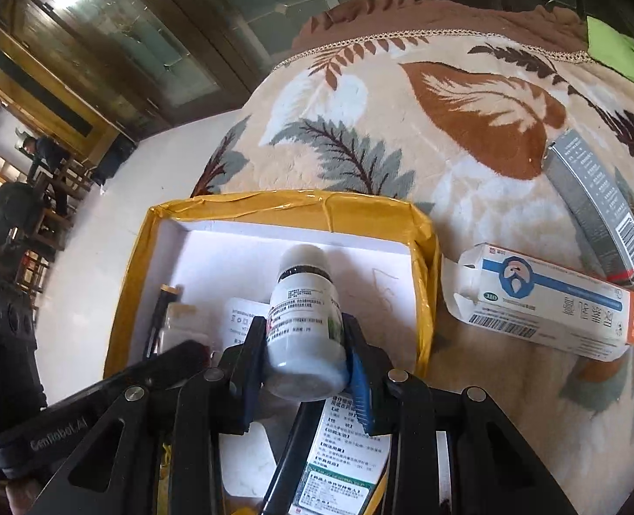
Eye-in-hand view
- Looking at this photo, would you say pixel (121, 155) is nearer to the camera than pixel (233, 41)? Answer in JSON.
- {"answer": false}
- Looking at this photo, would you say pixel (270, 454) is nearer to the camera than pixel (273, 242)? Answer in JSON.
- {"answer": true}
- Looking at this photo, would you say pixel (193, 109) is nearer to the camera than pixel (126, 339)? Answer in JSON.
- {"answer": false}
